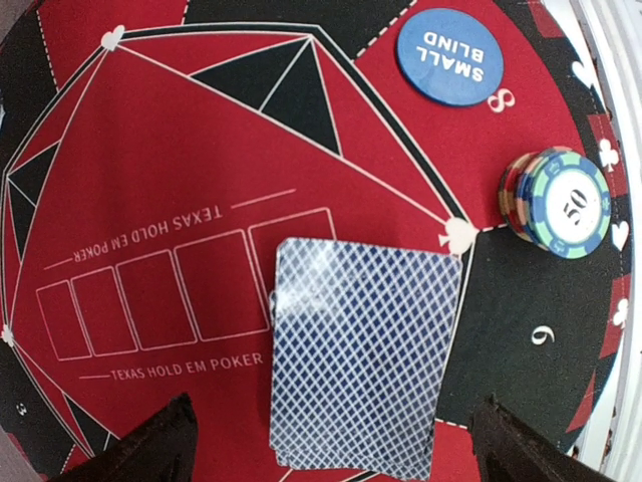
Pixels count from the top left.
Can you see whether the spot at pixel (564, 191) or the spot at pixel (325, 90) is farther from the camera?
spot at pixel (325, 90)
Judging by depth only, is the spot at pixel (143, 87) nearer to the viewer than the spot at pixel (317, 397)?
No
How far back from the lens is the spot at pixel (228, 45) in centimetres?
13.0
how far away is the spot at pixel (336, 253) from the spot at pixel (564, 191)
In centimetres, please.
8.8
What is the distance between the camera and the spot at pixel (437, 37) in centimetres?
12.1
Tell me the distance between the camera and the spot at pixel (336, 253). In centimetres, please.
10.5
